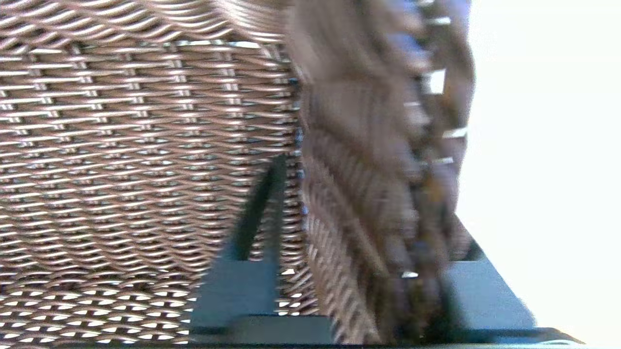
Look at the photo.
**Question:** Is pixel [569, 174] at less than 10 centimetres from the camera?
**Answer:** nope

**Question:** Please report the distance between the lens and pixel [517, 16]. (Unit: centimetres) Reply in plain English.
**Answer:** In camera coordinates, pixel [517, 16] has a depth of 16.6 centimetres.

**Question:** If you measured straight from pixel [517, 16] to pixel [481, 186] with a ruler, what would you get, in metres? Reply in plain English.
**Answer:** A string stretched from pixel [517, 16] to pixel [481, 186] would measure 0.104 metres.

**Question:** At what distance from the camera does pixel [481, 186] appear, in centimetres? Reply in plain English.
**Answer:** From the viewpoint of this photo, pixel [481, 186] is 21.3 centimetres away.

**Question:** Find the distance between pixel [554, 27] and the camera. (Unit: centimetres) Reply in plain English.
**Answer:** The z-distance from the camera to pixel [554, 27] is 16.9 centimetres.

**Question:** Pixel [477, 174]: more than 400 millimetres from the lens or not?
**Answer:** nope

